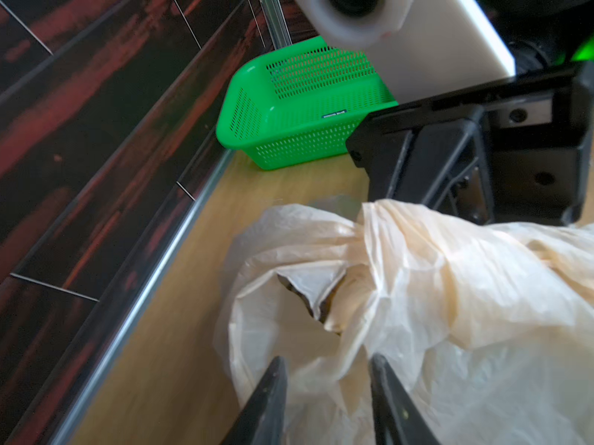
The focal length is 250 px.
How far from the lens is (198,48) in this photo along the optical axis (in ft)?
1.682

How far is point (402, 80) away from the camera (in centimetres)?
11.4

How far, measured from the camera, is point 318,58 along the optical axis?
1.736ft

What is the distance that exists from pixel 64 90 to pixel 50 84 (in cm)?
1.3

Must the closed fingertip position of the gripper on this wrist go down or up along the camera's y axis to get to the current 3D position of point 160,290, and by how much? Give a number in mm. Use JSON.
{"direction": "down", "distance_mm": 55}

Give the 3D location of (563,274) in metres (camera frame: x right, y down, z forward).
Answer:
(0.109, 0.020, 0.091)

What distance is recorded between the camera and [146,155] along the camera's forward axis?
0.447 metres

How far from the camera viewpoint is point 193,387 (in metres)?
0.341

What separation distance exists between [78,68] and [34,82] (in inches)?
2.03

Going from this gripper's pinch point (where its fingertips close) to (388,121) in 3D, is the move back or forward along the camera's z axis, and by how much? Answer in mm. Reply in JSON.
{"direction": "forward", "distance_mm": 30}

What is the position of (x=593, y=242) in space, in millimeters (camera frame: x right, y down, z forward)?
(123, 8, 90)

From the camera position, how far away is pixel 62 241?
1.193 feet

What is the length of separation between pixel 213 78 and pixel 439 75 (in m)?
0.553

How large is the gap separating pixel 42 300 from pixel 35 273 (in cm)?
3.6

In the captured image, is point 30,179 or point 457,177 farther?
point 30,179

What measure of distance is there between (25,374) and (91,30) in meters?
0.418

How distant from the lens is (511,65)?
0.302 feet

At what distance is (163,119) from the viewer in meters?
0.466

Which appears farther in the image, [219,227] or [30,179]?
[219,227]

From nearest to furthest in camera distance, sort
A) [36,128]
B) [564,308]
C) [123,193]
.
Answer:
[564,308]
[36,128]
[123,193]

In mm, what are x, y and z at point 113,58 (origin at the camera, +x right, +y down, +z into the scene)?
(-257, -219, 390)

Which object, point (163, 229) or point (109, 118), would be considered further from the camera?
point (163, 229)

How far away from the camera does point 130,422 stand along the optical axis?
0.349 metres

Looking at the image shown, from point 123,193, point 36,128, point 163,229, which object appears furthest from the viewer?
point 163,229

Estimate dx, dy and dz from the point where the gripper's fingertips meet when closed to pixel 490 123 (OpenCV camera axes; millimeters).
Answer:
(71, -91, 3)

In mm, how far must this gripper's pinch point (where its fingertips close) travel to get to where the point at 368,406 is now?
32

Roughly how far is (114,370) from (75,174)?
0.266 m
